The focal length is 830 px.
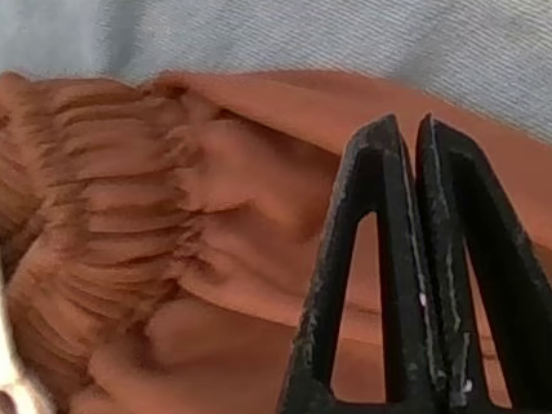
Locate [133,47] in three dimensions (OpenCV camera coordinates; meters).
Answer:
(-0.044, -0.051, 0.264)

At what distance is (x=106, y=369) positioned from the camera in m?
0.232

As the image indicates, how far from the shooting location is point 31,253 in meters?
0.230

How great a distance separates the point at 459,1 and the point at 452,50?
0.013 metres

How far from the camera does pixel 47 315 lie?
23.4 cm

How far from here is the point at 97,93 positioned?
0.223 metres

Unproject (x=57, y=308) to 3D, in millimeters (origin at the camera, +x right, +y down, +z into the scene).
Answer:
(-58, 27, 232)

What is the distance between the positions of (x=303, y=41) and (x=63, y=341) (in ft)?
0.349

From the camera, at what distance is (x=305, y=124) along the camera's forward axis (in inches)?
7.73

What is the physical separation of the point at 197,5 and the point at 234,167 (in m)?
0.067

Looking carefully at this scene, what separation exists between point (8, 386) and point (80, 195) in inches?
2.39

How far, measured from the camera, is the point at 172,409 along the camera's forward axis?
22.1cm

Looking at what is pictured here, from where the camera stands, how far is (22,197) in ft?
0.760

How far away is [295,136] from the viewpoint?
0.659ft

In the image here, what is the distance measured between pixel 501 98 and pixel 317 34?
56mm

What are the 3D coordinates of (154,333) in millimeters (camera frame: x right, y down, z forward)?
(-33, 34, 234)

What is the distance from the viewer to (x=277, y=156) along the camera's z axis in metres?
0.207

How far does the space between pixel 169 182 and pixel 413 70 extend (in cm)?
7.1
